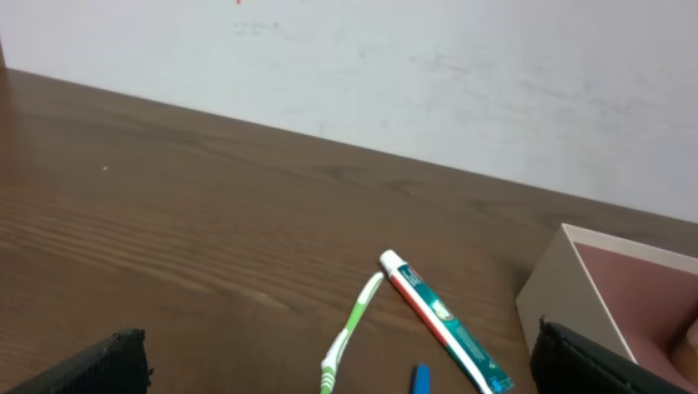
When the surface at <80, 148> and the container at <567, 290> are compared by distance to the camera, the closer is the container at <567, 290>.
